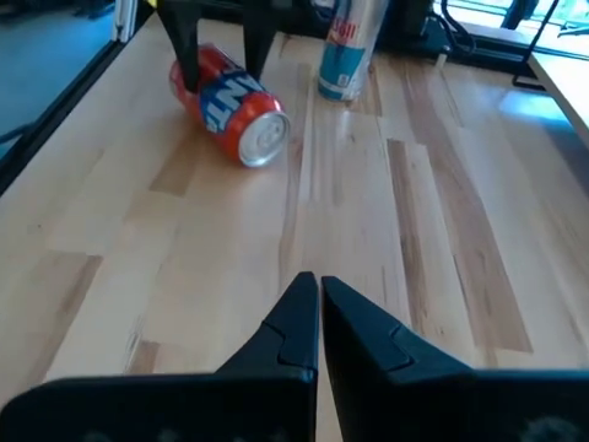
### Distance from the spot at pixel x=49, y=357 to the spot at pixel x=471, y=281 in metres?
around 0.297 m

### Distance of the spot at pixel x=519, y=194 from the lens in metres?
around 0.399 m

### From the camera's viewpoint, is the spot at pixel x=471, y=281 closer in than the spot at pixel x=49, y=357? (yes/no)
no

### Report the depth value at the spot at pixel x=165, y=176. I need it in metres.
around 0.340 m

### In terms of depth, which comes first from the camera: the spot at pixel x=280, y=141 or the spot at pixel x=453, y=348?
the spot at pixel x=453, y=348

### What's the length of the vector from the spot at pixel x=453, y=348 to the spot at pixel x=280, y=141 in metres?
around 0.220 m

